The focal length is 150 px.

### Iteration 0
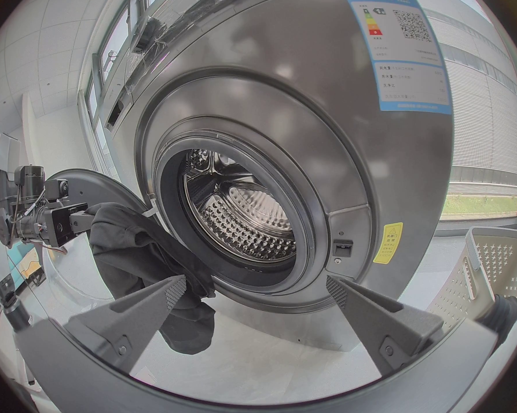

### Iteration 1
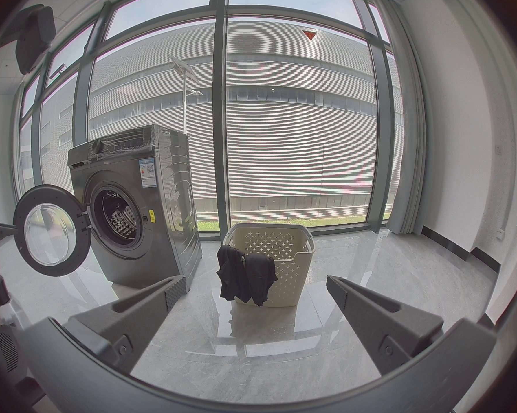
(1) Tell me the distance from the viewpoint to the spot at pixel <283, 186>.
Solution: ~122.6 cm
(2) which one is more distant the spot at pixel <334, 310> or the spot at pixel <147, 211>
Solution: the spot at pixel <334, 310>
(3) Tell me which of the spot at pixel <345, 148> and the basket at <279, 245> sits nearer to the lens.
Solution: the basket at <279, 245>
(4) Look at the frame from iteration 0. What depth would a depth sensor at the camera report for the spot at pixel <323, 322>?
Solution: ~24.3 cm
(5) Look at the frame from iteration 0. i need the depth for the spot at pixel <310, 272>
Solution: ~19.5 cm
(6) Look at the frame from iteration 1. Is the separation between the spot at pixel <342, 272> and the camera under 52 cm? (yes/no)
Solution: no
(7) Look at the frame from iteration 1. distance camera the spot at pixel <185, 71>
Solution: ~80.3 cm
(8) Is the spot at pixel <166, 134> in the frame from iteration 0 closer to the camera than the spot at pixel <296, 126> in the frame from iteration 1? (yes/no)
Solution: yes
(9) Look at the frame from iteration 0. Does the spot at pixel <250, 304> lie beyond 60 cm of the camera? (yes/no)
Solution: no
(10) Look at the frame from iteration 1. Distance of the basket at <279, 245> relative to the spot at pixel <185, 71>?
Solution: ~139.2 cm
